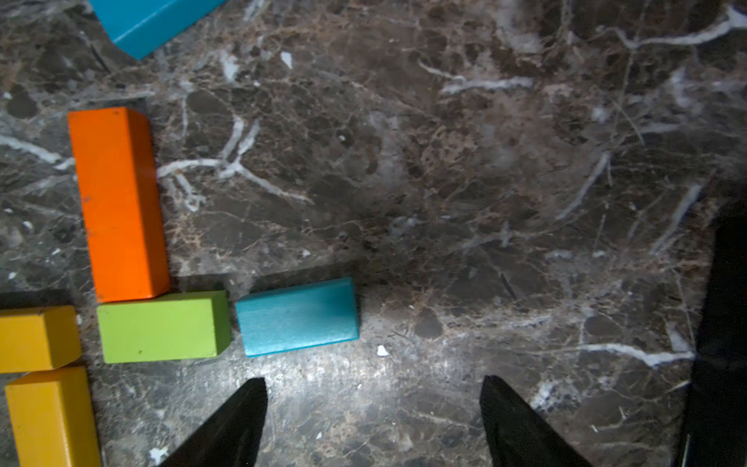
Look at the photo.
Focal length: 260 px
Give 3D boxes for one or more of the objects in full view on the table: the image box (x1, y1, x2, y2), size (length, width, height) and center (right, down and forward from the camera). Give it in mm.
- green block: [98, 291, 231, 363], [62, 32, 15], [-110, 46, 140] mm

